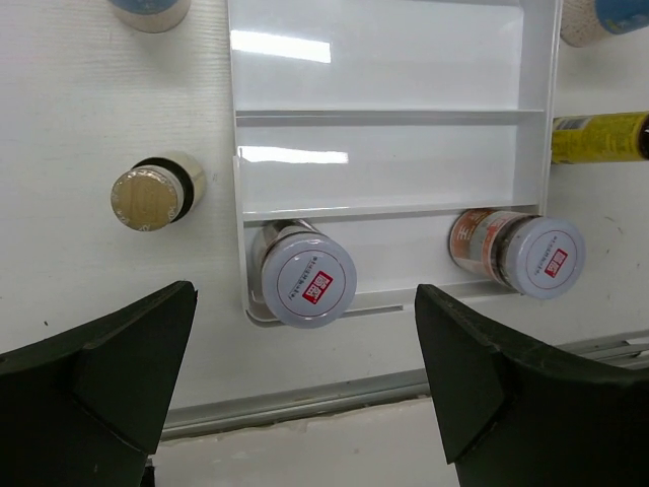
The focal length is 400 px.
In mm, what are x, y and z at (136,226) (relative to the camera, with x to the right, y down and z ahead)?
(-79, -9, 174)

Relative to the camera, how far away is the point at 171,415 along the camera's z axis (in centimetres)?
35.7

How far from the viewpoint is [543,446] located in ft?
0.214

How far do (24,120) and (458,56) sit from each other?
349 mm

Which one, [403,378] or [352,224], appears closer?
[352,224]

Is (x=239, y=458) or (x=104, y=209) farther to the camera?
(x=239, y=458)

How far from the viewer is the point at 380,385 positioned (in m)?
0.405

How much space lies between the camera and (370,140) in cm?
34.2

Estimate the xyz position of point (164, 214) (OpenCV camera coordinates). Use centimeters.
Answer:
(-6.7, -1.4, 17.5)

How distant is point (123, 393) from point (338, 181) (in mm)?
269

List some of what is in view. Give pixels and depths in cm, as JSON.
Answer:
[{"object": "white tray", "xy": [394, 117], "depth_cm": 34.3}]

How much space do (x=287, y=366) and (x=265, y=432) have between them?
68 mm

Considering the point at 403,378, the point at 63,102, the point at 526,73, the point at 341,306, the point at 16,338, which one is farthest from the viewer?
the point at 403,378

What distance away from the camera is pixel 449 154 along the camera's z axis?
14.24 inches

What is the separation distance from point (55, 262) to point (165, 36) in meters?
0.192

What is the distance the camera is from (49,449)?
7.3 centimetres

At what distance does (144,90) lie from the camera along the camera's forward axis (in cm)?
29.7

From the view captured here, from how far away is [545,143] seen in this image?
0.343 metres
